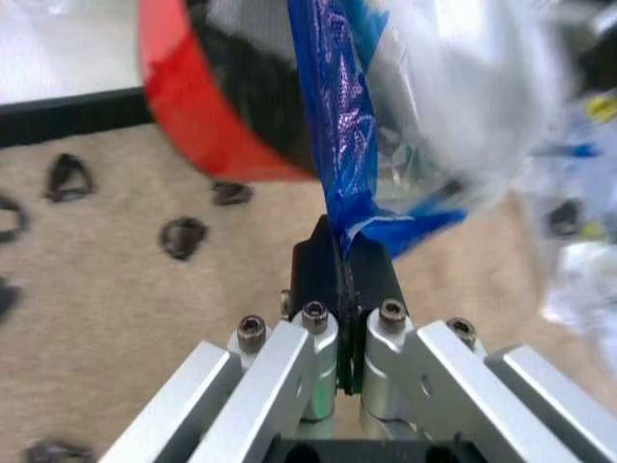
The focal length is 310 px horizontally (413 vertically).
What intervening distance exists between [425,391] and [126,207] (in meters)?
0.448

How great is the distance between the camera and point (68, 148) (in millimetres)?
427

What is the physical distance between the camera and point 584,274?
0.591 m

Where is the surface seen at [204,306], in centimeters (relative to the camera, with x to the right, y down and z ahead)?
(-13.3, 7.0, 40.8)

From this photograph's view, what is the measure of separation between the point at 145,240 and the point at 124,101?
155 millimetres

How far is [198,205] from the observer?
46.4cm

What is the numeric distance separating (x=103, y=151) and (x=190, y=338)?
0.242m

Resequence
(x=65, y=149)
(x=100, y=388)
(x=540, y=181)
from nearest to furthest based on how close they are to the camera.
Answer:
(x=100, y=388) < (x=65, y=149) < (x=540, y=181)

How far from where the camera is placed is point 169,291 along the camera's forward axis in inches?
15.82

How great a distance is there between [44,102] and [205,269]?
252 millimetres

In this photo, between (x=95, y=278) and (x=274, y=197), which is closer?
(x=95, y=278)

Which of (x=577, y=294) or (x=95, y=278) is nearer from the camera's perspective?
(x=95, y=278)

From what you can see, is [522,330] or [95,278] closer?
[95,278]

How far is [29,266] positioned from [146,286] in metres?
0.126

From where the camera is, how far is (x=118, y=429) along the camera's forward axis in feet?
1.077

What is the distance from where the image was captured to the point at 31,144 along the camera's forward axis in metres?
0.411

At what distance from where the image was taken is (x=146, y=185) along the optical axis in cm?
44.7

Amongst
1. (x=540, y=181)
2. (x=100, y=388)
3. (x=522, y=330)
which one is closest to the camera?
(x=100, y=388)

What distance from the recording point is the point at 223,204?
18.83 inches

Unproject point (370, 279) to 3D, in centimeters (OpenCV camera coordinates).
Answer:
(2.2, 1.2, 10.8)

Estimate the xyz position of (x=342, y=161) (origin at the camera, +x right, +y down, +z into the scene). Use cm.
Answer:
(1.4, -2.1, 12.1)

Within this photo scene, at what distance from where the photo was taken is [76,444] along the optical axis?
31.4cm

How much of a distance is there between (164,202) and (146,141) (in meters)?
0.086
